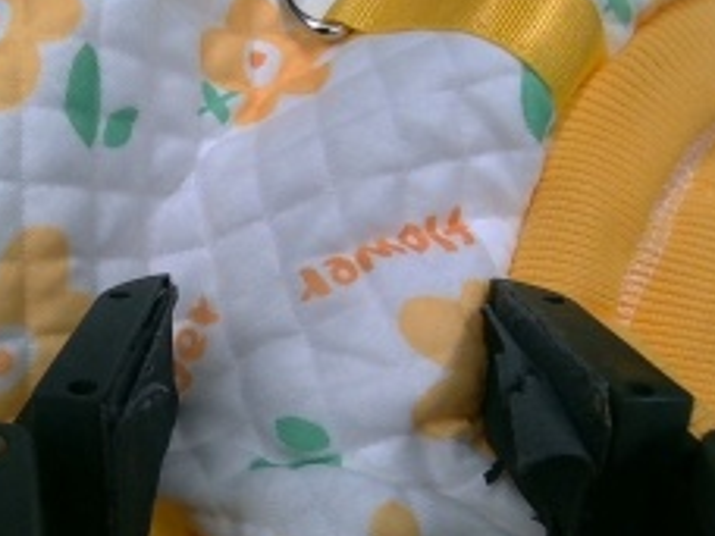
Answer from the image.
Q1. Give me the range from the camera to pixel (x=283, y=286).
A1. 0.097 metres

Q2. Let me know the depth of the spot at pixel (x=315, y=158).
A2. 0.102 metres

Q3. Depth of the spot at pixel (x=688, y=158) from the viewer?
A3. 0.112 metres

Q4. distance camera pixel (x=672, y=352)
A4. 0.105 metres

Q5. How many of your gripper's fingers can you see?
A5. Two

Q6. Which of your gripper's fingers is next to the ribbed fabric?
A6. The right one

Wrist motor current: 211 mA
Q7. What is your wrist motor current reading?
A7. 211 mA

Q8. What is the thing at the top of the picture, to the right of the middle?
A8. It is a yellow woven strap.

